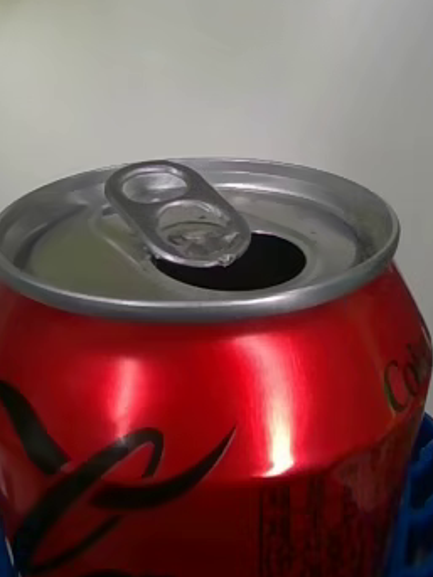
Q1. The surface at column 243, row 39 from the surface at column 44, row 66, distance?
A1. 149 mm

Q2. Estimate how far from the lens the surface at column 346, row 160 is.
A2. 500 mm

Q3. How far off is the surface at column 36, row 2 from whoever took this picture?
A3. 448 mm

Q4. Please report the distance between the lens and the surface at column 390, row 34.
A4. 508 mm

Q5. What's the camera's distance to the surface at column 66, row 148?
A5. 455 mm

